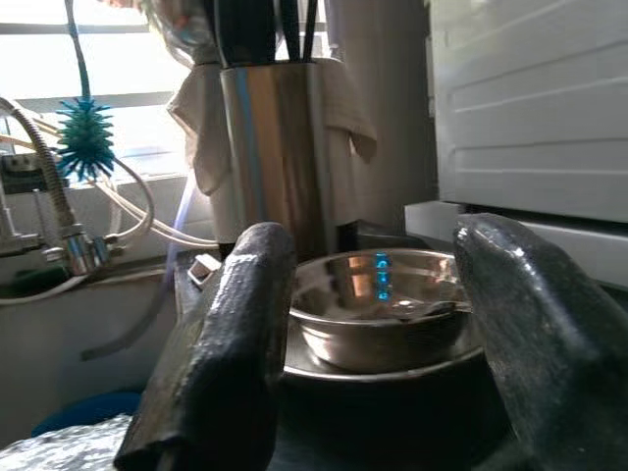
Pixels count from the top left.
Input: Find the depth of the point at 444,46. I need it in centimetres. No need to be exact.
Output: approx. 53cm
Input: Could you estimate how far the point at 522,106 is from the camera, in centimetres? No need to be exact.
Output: approx. 44cm
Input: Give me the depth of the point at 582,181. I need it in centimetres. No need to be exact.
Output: approx. 39cm
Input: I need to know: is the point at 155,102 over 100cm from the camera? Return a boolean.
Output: false
